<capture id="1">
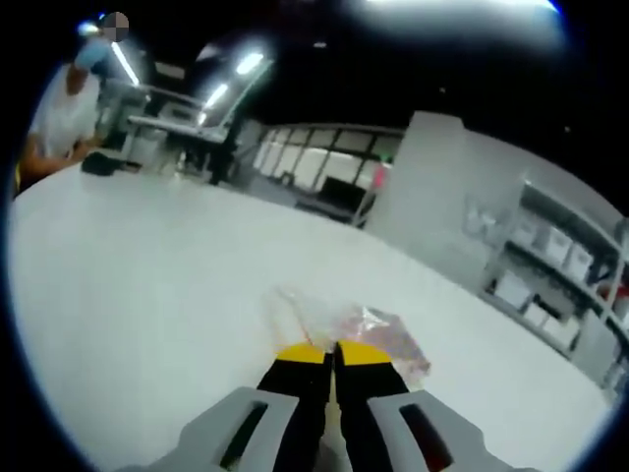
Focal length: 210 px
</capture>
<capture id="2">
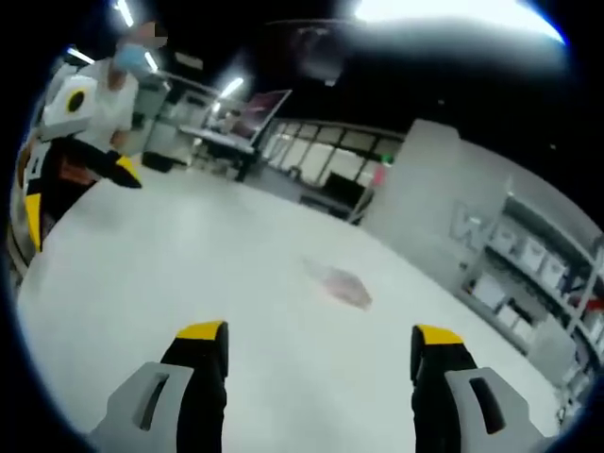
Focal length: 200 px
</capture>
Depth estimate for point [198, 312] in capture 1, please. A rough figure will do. Roughly 0.1 m from the viewpoint.
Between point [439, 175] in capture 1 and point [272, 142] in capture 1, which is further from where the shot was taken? Looks like point [272, 142] in capture 1.
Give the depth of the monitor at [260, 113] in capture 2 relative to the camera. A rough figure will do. Maybe 0.6 m.
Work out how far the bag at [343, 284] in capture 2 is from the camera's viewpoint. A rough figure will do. About 0.4 m.
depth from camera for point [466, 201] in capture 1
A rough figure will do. About 2.1 m from the camera.
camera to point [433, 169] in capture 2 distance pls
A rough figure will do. It's roughly 2.3 m from the lens.
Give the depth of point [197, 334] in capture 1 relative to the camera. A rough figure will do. Its depth is about 0.1 m.
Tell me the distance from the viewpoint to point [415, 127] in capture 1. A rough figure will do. I'd estimate 2.4 m.
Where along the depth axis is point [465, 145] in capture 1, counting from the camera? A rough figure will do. 2.1 m, roughly.
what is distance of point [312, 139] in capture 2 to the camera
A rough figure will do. Its depth is about 4.6 m.
